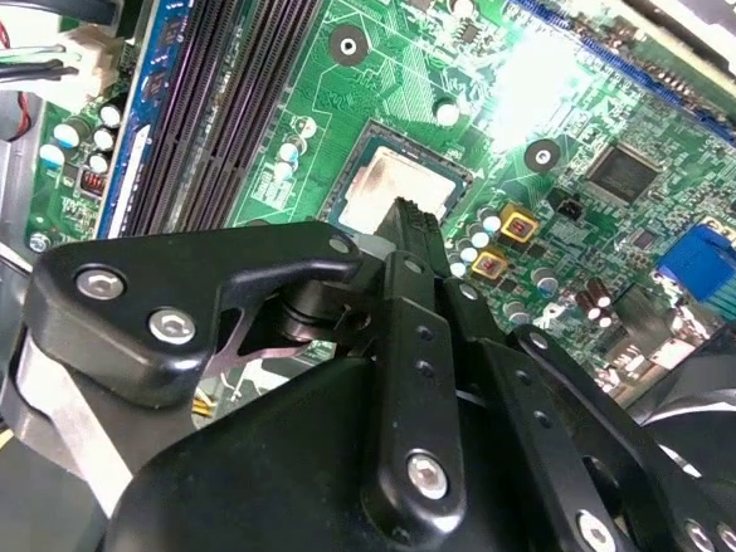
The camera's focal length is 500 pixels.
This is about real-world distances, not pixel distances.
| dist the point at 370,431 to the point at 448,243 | 13 centimeters. |
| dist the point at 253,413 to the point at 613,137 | 15 centimeters. |
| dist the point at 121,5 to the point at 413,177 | 10 centimeters. |
